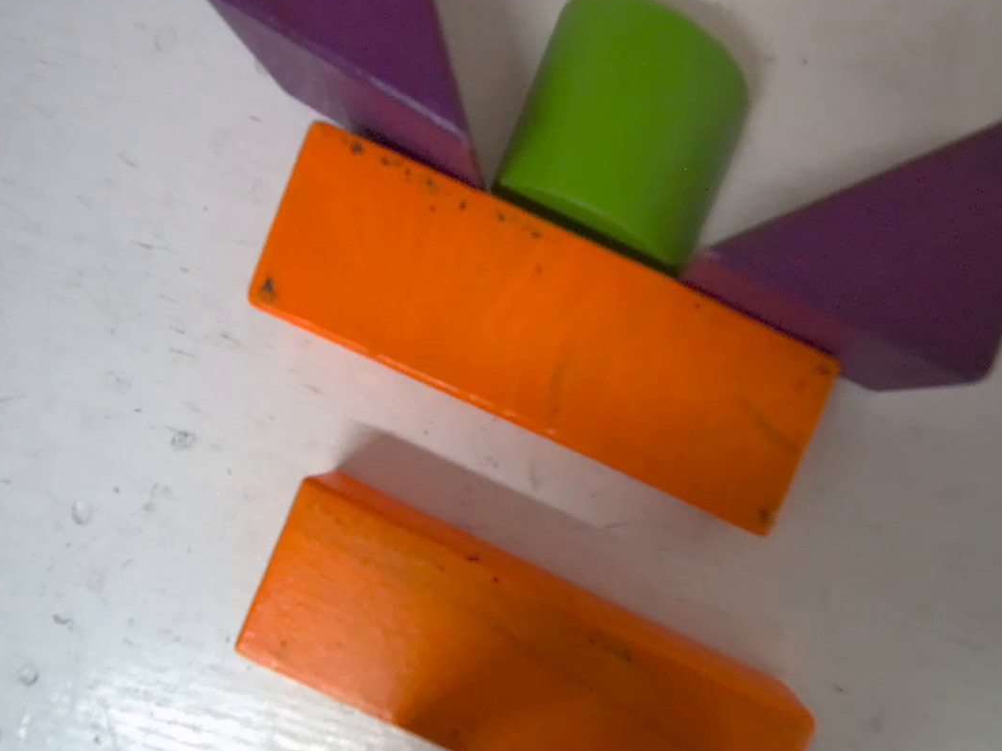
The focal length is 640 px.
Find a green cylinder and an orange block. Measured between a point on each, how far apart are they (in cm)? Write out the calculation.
Green cylinder: at (627, 116), depth ≈ 9.6 cm
Orange block: at (543, 326), depth ≈ 9.8 cm
Difference across the image ≈ 3.2 cm
Depth difference = 9.8 - 9.6 = 0.2 cm
Straight-line distance = √(difference across the image² + depth difference²) = √(3.2² + 0.2²) = 3.2 cm
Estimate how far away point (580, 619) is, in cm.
10.2
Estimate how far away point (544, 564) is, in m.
0.12
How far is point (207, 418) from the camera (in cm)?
11.3
